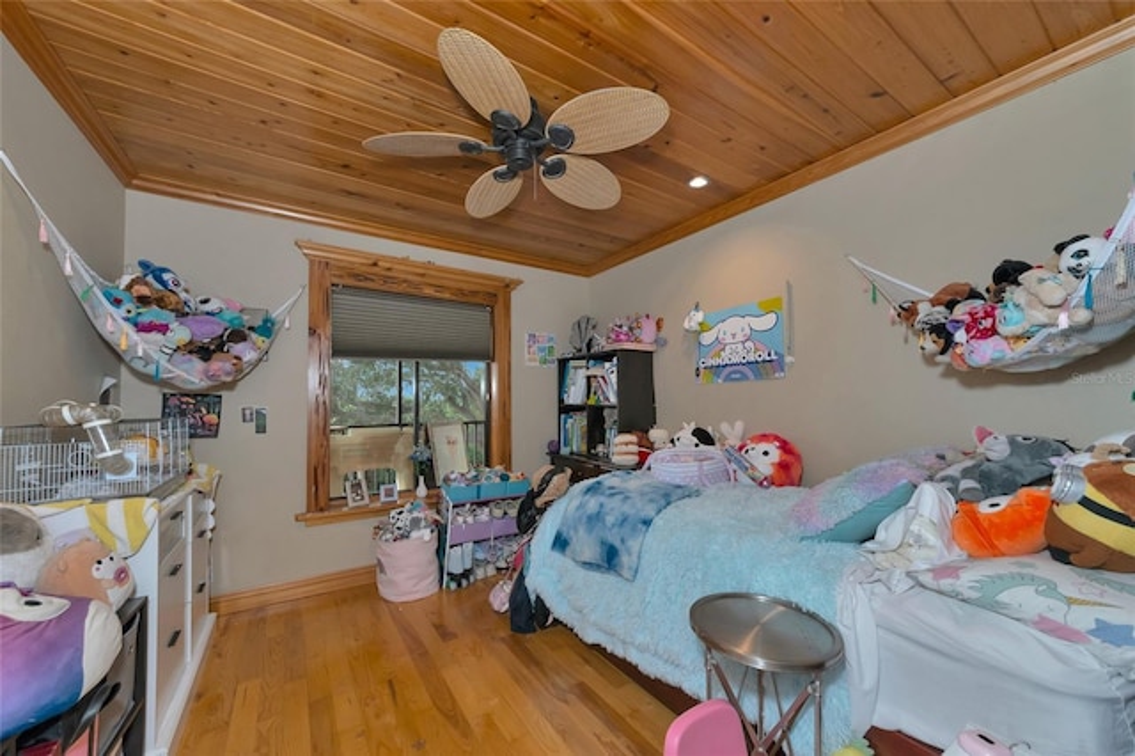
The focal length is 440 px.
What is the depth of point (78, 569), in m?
1.126
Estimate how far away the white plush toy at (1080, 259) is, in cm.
130.3
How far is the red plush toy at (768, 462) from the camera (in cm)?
224.4
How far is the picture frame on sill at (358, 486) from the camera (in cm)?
296.1
